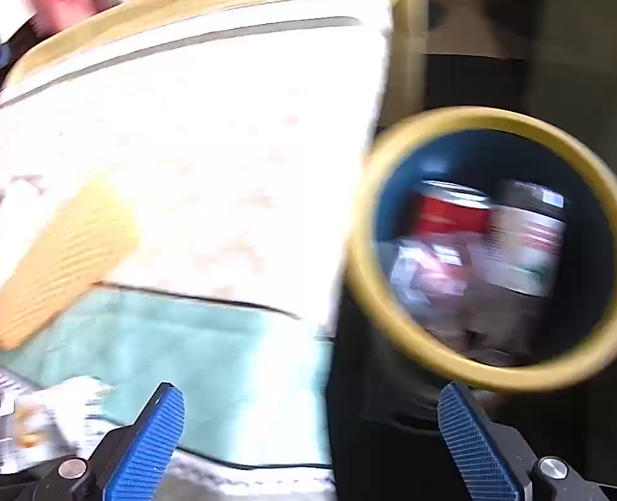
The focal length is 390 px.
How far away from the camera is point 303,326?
0.695 feet

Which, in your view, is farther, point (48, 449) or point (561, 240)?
point (561, 240)

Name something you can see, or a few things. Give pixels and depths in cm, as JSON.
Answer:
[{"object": "wrapper", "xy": [50, 424], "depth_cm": 17.3}]

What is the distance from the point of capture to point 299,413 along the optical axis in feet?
0.665

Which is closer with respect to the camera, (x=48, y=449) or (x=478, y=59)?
(x=48, y=449)

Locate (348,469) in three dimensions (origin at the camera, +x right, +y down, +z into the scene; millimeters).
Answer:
(90, 485, 769)

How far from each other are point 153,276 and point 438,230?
9.05 inches

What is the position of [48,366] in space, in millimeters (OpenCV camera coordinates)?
(-186, 78, 224)

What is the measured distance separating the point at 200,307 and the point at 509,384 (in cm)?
19.2

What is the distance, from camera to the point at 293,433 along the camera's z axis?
0.645 ft

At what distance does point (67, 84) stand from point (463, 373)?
0.564 metres

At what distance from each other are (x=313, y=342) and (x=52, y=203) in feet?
0.902

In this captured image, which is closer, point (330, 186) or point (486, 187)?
point (330, 186)

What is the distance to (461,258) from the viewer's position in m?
0.307

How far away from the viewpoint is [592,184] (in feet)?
0.858

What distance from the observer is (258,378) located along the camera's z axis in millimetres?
192

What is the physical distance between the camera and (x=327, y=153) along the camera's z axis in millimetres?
256

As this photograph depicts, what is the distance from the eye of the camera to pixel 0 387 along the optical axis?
0.739 feet
